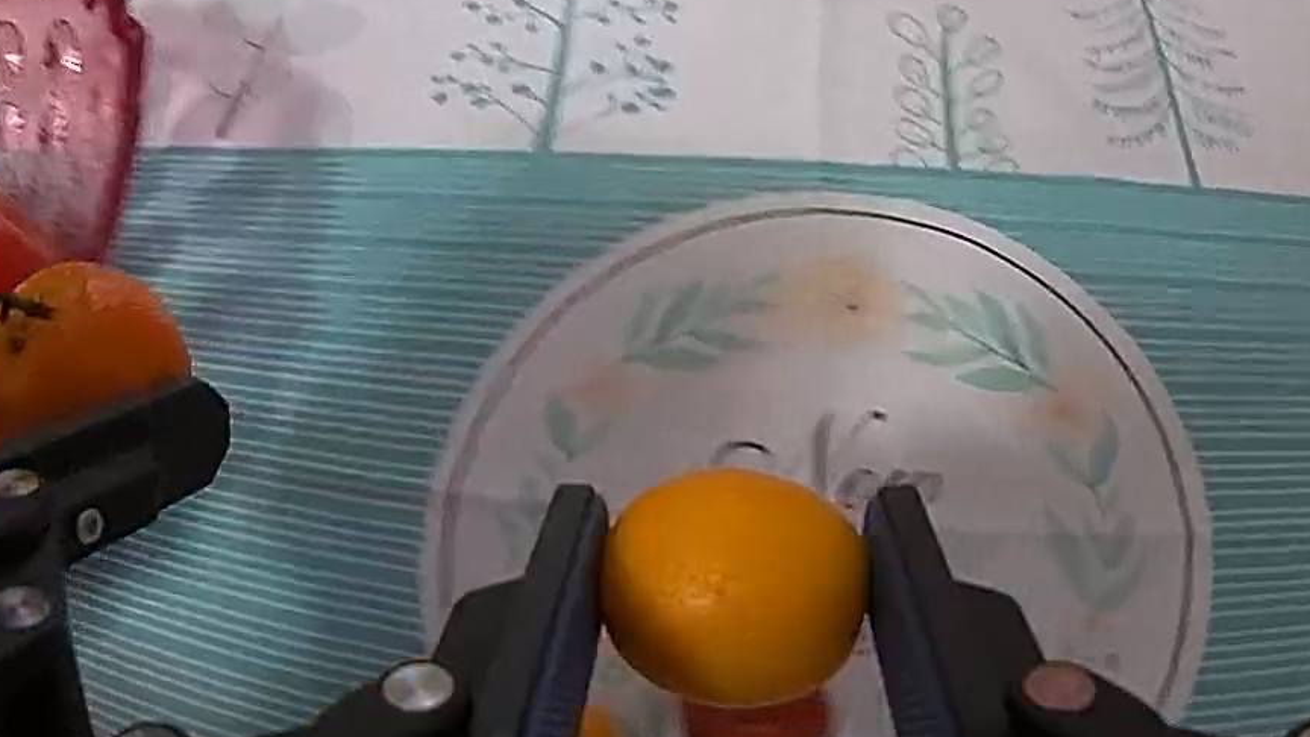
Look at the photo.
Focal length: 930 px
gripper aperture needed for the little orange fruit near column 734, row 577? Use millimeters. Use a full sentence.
The little orange fruit near column 734, row 577 has a width of 32 mm.

